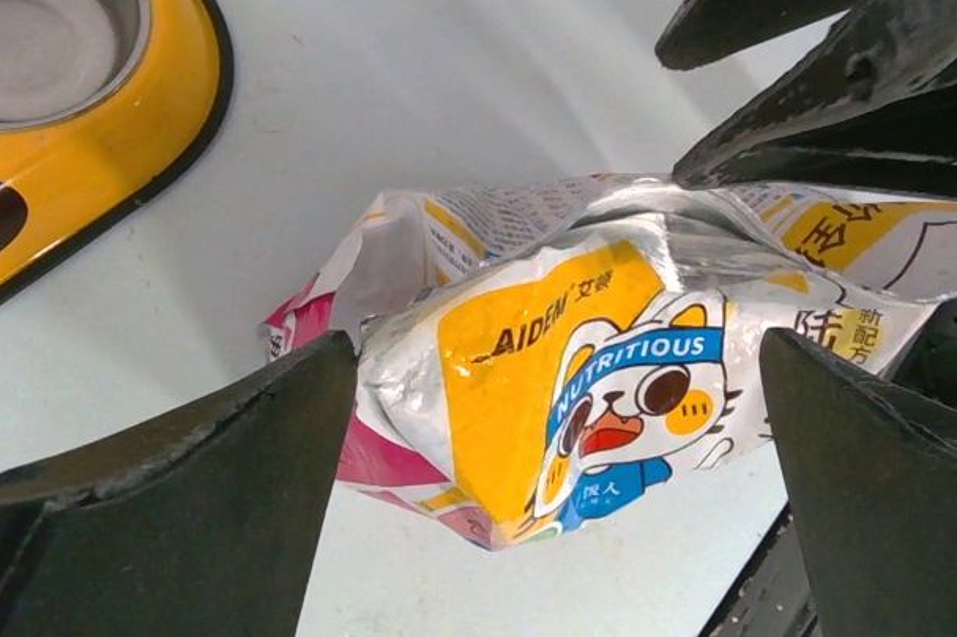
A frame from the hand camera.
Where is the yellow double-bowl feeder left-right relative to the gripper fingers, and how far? Left by 283 mm.
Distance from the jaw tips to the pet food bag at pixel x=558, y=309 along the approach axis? 31 mm.
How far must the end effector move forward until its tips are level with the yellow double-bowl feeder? 256 mm.
